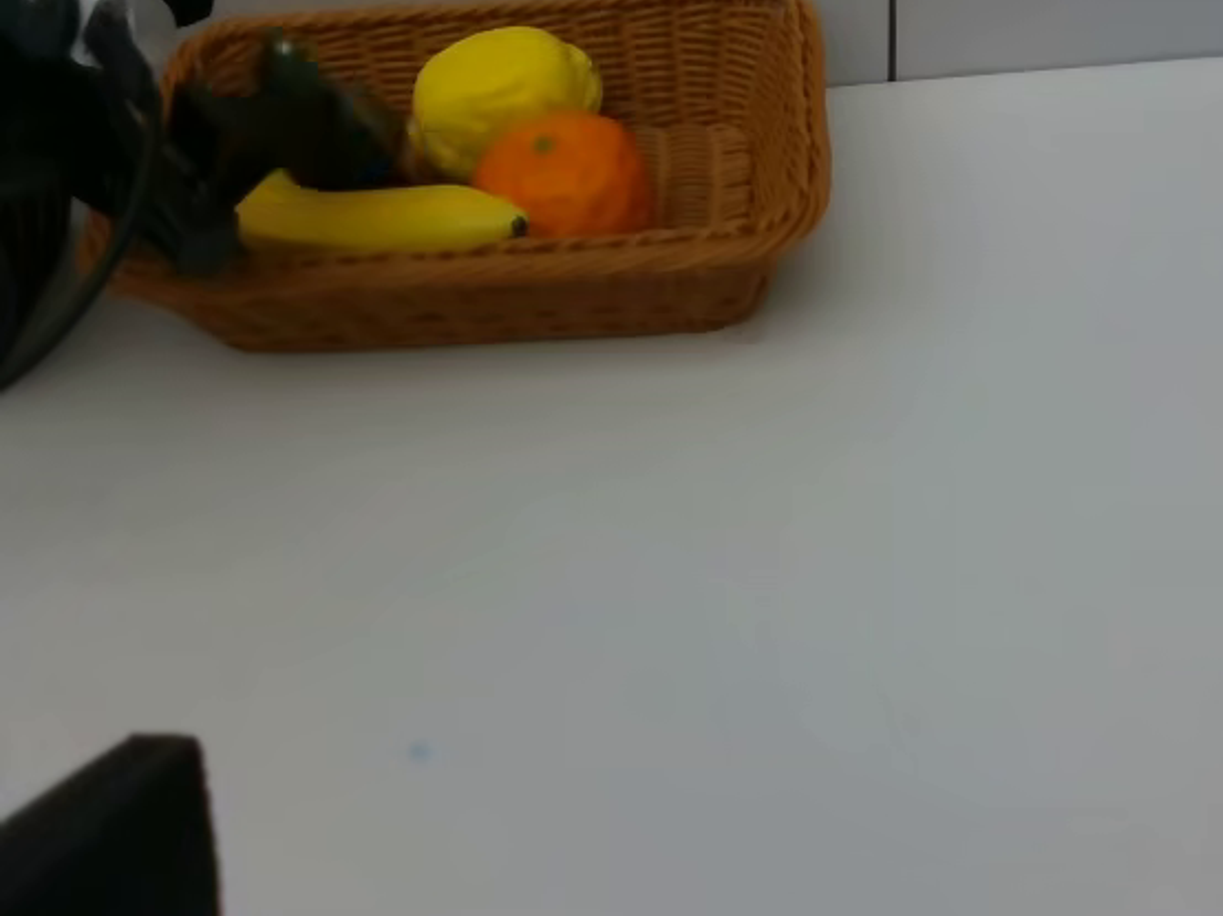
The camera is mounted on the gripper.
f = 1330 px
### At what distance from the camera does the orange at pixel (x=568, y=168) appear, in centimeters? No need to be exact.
Around 53 cm.

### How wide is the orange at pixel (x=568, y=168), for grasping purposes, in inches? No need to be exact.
Probably around 3 in.

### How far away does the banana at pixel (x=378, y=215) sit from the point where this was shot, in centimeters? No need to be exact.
It's 53 cm away.

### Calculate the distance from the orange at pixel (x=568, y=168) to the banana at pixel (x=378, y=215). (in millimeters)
About 78 mm.

